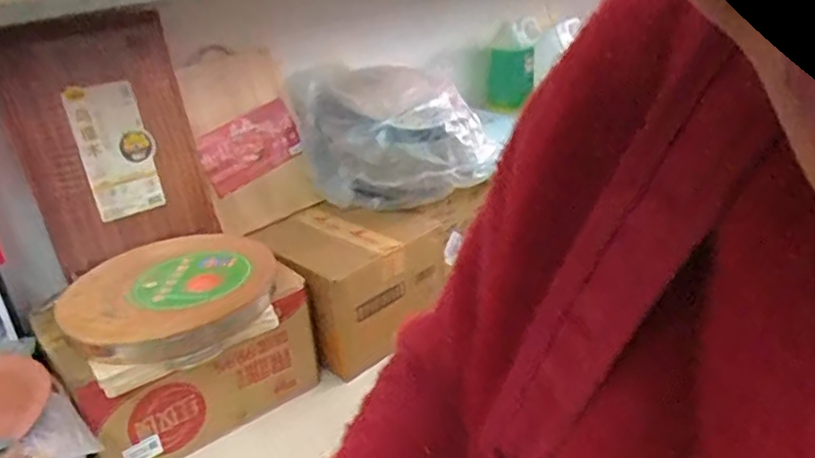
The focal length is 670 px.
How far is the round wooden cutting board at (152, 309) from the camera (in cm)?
116.0
